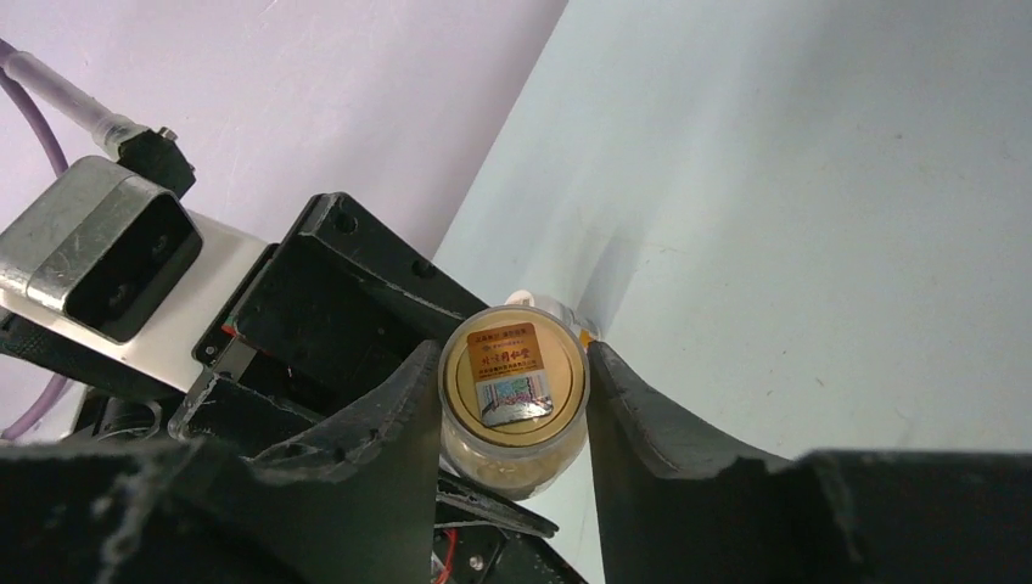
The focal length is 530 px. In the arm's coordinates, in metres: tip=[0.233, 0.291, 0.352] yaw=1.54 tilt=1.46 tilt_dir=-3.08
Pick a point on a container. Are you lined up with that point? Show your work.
Container: at (514, 361)
Where the gripper would land if lowered vertically: (830, 503)
Offset right in the image ≈ 0.011 m (measured parallel to the ground, though from here the point appears left of the landing spot)
Offset up in the image ≈ -0.011 m (measured parallel to the ground, though from here the point appears above the landing spot)
Image right, in the arm's axes = (cos(yaw), sin(yaw)) = (cos(1.54), sin(1.54)) = (0.031, 1.000)
Image up, in the arm's axes = (-sin(yaw), cos(yaw)) = (-1.000, 0.031)
Move = offset right * image right + offset up * image up = 0.011 * (0.031, 1.000) + (-0.011) * (-1.000, 0.031) = (0.011, 0.011) m
Target = tip + move = (0.233, 0.291) + (0.011, 0.011) = (0.244, 0.302) m
Length of the move = sqrt(0.011^2 + 0.011^2) = 0.016 m
Lined up (within 0.02 m)? 0.016 < 0.02, so yes
